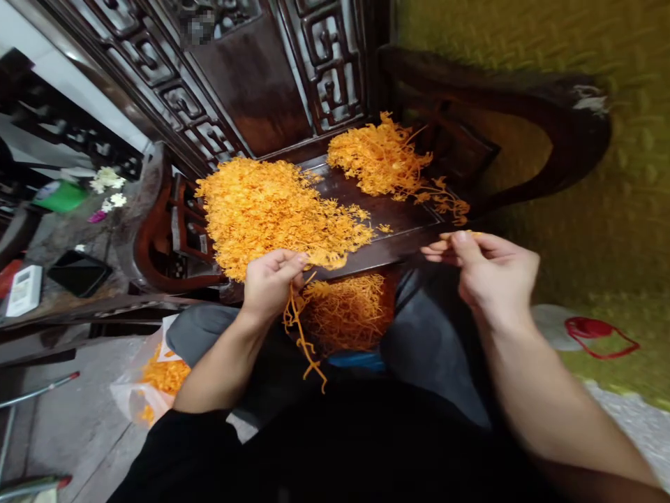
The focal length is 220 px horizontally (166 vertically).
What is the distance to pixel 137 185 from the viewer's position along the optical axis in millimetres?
445

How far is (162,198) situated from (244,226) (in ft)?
0.60

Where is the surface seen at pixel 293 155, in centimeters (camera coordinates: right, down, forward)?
(-12.5, -37.6, 64.0)

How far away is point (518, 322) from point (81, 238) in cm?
76.8

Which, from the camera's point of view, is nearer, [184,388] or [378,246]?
[184,388]

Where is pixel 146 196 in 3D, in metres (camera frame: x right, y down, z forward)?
(-0.384, -0.149, 0.382)

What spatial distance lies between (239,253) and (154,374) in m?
0.46

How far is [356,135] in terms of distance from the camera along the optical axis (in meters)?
0.54

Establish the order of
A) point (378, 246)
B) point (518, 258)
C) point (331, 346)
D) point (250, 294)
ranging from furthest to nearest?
point (331, 346) → point (378, 246) → point (518, 258) → point (250, 294)

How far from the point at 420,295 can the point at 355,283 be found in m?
0.23

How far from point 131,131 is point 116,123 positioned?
0.120ft

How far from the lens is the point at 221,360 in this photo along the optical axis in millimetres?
253

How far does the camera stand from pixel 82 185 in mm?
484

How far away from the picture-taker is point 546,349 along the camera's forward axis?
10.60 inches

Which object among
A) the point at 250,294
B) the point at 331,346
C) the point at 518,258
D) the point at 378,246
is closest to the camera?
the point at 250,294

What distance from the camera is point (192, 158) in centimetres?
52.9

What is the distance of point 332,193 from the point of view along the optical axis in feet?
2.49

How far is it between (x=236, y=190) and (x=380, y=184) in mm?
315

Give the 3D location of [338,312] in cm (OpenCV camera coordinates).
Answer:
(0.4, 19.2, 53.0)

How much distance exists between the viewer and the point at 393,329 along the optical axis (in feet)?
1.42

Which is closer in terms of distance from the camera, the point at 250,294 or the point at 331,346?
the point at 250,294

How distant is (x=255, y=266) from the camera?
0.841 feet
